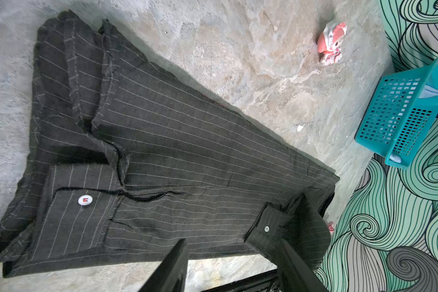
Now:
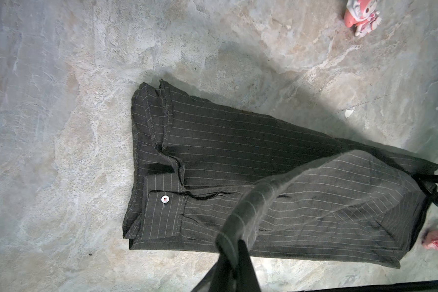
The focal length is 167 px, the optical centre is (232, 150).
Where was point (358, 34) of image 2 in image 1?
[323, 61]
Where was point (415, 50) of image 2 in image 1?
[348, 88]
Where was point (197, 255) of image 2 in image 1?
[130, 267]
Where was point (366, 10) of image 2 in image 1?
[335, 43]
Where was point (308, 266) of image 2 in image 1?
[243, 259]
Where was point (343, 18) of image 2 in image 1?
[316, 42]
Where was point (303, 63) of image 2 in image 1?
[278, 71]
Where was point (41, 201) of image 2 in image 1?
out of view
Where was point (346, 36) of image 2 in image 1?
[314, 59]
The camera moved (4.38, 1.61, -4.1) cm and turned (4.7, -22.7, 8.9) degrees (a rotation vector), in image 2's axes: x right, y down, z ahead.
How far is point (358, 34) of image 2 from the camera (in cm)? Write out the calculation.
Match in image 1: (323, 61)
Lens distortion: small, but non-square pixels can throw off triangulation
Depth by eye ≈ 27.8 cm
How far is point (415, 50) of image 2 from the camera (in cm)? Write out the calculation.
Match in image 1: (348, 88)
Lens distortion: small, but non-square pixels can throw off triangulation
Depth by eye ≈ 33.4 cm
